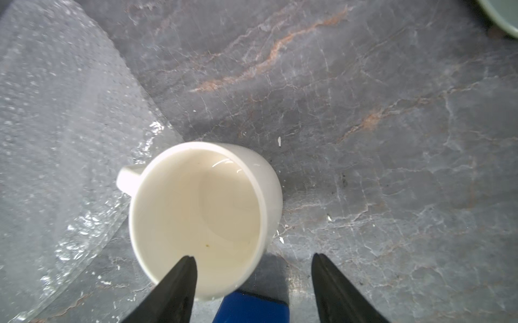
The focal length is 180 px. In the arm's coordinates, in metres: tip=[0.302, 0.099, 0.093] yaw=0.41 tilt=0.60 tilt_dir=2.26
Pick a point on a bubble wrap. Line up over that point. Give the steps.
Bubble wrap: at (55, 126)
Spot straight below the gripper: (254, 264)
Error right in the picture ≈ -0.271 m
Error up in the picture ≈ 0.102 m
Picture right, in the arm's axes = (cos(yaw), sin(yaw)) = (cos(0.41), sin(0.41)) = (0.917, 0.399)
Picture up, in the arm's axes = (-sin(yaw), cos(yaw)) = (-0.399, 0.917)
Move = error right * picture right + error up * picture up = -0.271 * (0.917, 0.399) + 0.102 * (-0.399, 0.917) = (-0.289, -0.015) m
New position = tip + move = (0.302, 0.099) + (-0.289, -0.015) = (0.013, 0.084) m
Distance to move = sqrt((-0.289)^2 + (-0.015)^2) = 0.289 m
Already lined up (within 0.02 m)? 0.289 >= 0.02, so no
